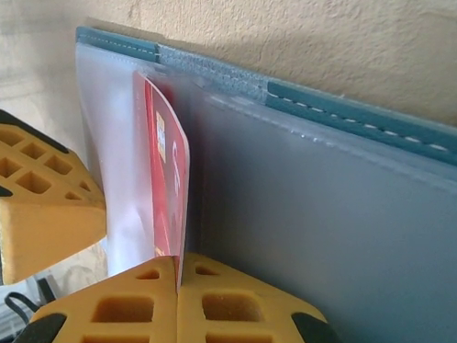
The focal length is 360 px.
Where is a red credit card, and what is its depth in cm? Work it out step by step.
Pixel: (166, 138)
Opposite edges: (157, 88), (181, 273)
Size in the image = √((181 − 157)² + (273 − 88)²) = 187 px
True size ≈ 4.4 cm
Depth = focal length × true size / size in the image = 360 × 4.4 / 187 = 8.5 cm
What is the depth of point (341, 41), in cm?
5.9
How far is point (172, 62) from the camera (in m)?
0.097
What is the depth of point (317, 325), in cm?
6.0
